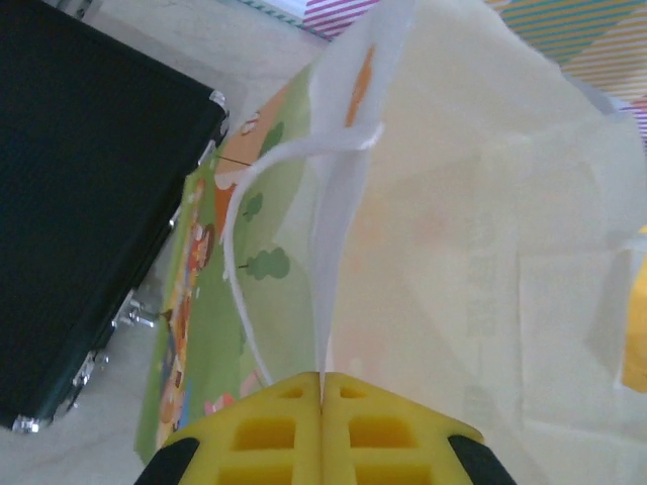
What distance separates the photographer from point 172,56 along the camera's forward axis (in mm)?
405

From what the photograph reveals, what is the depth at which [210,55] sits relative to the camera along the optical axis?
415 millimetres

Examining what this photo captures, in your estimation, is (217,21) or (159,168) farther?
(217,21)

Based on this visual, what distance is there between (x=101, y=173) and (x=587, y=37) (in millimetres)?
436

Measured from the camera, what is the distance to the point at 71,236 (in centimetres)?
29.5

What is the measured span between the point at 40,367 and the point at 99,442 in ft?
0.323

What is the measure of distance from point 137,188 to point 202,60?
180 mm

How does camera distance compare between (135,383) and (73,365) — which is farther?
(135,383)

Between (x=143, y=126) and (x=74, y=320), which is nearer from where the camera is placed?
(x=74, y=320)

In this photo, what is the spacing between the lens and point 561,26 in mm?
355

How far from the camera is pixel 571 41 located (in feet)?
1.195

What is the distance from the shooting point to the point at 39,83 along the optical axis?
30.9 cm

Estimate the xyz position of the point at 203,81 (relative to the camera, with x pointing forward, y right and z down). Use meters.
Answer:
(0.405, -0.117, -0.167)

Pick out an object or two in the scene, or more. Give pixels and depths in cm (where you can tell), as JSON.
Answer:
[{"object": "black case", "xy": [91, 202], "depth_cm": 30.2}, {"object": "white paper bag", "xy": [455, 232]}]

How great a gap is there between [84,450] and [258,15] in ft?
1.512

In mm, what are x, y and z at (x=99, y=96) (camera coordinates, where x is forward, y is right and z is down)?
(316, -175, -119)

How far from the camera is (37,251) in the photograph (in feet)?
0.947

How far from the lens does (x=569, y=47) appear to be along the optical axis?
1.219ft
